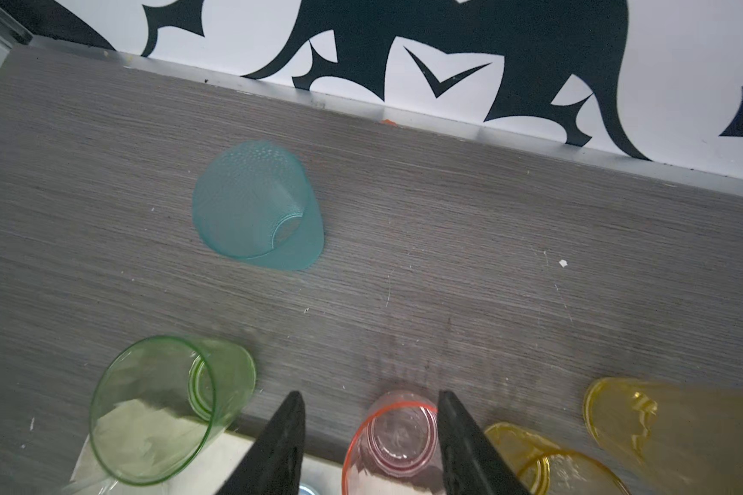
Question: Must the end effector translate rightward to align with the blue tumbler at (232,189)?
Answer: No.

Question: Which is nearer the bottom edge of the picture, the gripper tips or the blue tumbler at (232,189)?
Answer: The gripper tips.

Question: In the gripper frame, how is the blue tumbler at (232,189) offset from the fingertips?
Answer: Left by 105 mm, up by 26 mm and forward by 134 mm.

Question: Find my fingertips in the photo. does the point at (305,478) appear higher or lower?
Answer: Lower.

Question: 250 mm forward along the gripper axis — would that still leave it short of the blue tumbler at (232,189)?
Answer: No.

